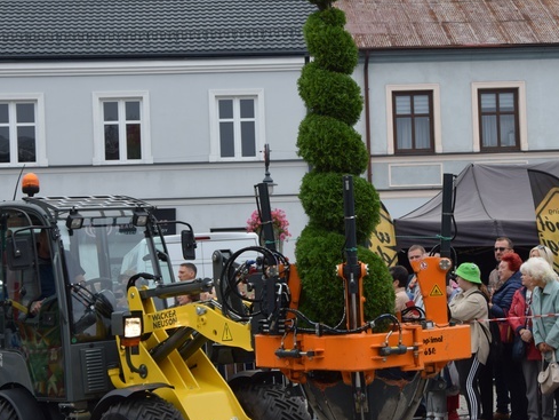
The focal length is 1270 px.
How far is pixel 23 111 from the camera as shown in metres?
31.0

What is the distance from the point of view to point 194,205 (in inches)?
1224

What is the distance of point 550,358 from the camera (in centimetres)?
1297

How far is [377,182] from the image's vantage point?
30.9 metres

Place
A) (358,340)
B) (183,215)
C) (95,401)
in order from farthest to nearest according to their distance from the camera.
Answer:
1. (183,215)
2. (95,401)
3. (358,340)

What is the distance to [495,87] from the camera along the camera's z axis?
31.4 m

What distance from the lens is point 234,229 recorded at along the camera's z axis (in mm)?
30977

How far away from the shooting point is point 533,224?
67.5 feet

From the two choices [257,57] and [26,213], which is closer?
[26,213]

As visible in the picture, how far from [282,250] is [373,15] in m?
7.55

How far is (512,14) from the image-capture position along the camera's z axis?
107 feet

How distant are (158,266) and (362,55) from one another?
20792 mm

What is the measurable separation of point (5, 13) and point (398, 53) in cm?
1031

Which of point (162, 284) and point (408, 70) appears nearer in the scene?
point (162, 284)

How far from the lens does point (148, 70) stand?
102 feet

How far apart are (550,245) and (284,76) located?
15.8m

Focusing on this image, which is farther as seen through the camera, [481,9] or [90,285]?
[481,9]

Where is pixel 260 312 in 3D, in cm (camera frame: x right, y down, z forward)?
(-13, 71, 877)

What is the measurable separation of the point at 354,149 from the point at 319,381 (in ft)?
5.40

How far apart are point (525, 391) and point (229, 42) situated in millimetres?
19501

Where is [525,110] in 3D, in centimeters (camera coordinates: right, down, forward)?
(611, -247, 3143)

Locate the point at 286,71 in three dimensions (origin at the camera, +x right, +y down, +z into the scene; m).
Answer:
(0.17, -3.37, 31.05)

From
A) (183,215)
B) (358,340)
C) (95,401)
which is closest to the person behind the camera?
(358,340)
